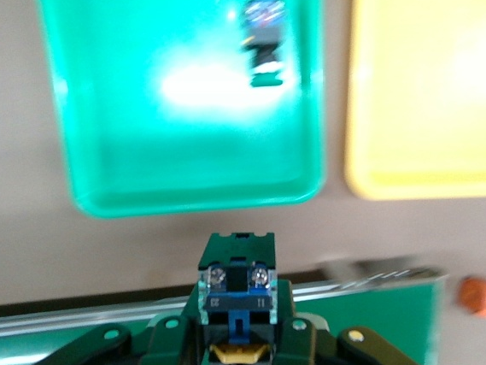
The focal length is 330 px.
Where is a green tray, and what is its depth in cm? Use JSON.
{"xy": [169, 132], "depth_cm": 34.2}
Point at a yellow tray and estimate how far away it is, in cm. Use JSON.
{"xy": [442, 122], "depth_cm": 37.8}
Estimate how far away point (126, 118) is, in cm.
33.4
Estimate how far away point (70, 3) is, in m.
0.301
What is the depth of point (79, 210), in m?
0.348
